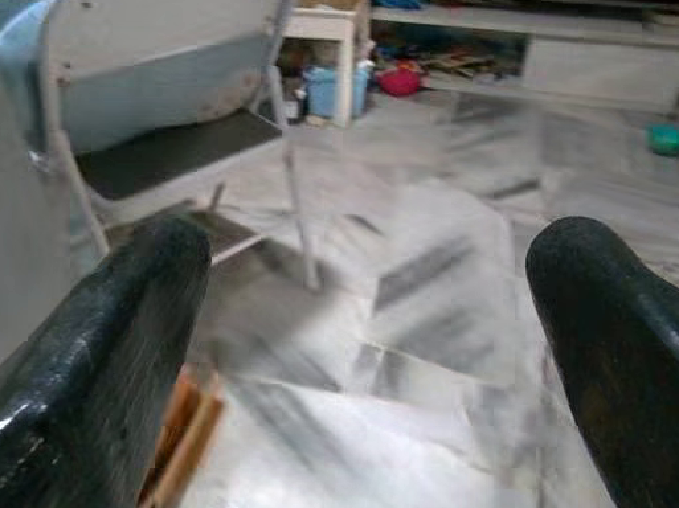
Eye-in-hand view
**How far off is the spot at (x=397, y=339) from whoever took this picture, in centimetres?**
104.1 cm.

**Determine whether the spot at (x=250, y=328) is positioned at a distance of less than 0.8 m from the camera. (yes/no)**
No.

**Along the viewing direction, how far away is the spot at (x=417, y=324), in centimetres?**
107.2 cm.

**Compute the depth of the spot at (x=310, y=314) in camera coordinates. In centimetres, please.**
108.0 cm.

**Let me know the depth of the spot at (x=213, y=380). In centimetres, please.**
94.8 cm.

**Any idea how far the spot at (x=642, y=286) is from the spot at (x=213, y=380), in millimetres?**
939 mm.

